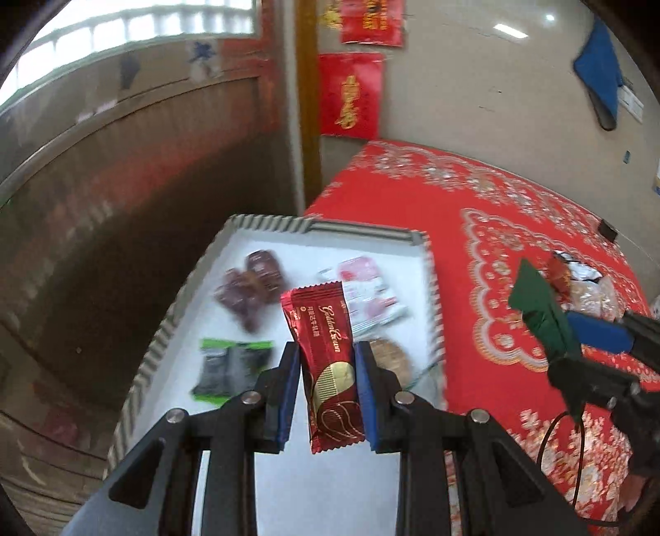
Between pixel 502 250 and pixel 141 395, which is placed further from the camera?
pixel 502 250

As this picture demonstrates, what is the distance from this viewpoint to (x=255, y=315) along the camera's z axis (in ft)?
0.687

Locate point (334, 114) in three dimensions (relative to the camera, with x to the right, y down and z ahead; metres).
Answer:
(0.026, -0.474, 0.593)

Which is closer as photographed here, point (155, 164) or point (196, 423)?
point (196, 423)

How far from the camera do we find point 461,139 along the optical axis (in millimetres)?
532

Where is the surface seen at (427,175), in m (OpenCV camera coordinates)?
(0.202, -0.215, 0.440)

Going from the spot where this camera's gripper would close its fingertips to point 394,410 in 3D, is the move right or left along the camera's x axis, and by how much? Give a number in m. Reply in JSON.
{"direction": "right", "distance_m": 0.023}

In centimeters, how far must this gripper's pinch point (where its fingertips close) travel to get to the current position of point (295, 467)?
9.6

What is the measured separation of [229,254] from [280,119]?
46.4cm

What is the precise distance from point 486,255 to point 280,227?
0.268 m

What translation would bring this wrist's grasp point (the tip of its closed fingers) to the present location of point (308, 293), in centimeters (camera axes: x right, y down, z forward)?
(-0.9, -3.0, 0.4)

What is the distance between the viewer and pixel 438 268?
0.887ft

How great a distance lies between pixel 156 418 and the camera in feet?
0.513

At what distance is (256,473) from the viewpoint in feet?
0.447

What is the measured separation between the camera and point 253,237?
29.1 centimetres

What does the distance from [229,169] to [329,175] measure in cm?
40.1

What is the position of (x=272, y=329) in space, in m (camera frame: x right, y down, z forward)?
(-0.046, 0.040, 0.217)

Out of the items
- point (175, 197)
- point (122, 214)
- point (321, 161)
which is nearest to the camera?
point (122, 214)

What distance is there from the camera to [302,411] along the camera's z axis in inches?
6.72

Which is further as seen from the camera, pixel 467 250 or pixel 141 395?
pixel 467 250

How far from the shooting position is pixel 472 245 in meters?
0.298

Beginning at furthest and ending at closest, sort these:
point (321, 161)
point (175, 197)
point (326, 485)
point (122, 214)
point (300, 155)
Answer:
1. point (321, 161)
2. point (300, 155)
3. point (175, 197)
4. point (122, 214)
5. point (326, 485)

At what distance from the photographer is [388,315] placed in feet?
0.709

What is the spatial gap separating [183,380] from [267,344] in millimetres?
84

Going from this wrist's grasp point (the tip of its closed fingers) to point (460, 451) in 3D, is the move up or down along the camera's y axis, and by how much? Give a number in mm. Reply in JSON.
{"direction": "down", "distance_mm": 17}

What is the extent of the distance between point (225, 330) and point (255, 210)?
418 millimetres

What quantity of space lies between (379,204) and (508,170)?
20.44 inches
